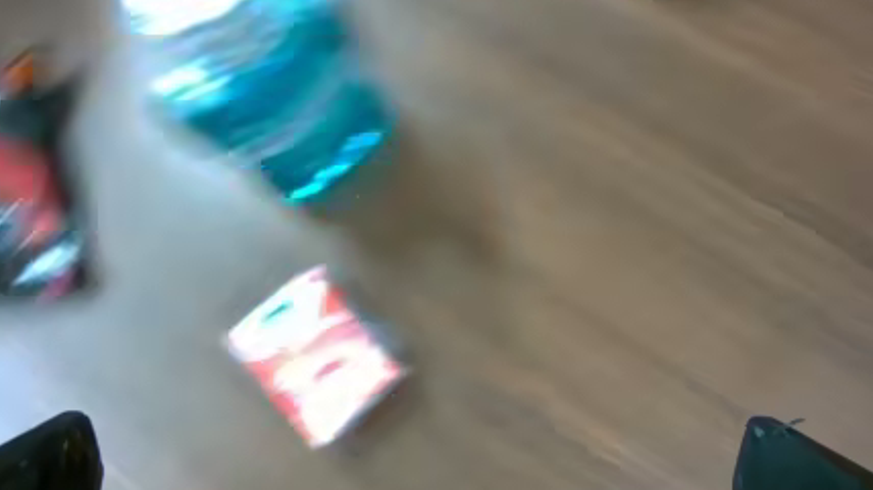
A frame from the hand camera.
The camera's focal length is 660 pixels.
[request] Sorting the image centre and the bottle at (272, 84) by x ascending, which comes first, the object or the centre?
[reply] The object
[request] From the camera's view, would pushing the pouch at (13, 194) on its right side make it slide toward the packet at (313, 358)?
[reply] No
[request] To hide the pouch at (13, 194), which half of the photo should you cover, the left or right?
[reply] Left
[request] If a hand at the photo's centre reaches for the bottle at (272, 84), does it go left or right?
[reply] Left
